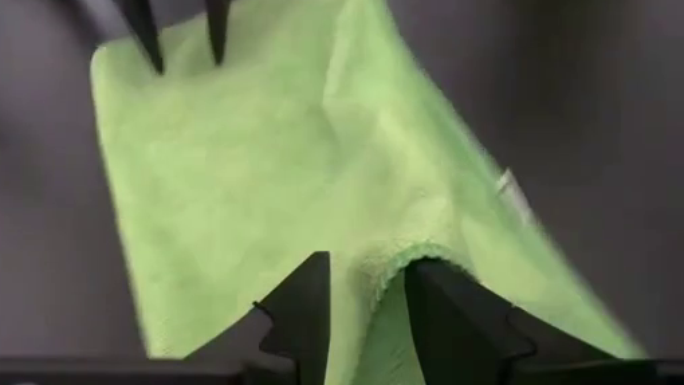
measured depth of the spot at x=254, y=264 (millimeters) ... 199
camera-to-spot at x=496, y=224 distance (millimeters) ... 191
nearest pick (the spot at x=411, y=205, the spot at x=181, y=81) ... spot at x=411, y=205
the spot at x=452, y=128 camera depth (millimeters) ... 223
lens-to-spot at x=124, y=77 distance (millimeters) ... 281
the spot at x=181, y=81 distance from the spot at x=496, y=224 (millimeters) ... 205
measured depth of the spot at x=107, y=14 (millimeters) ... 343
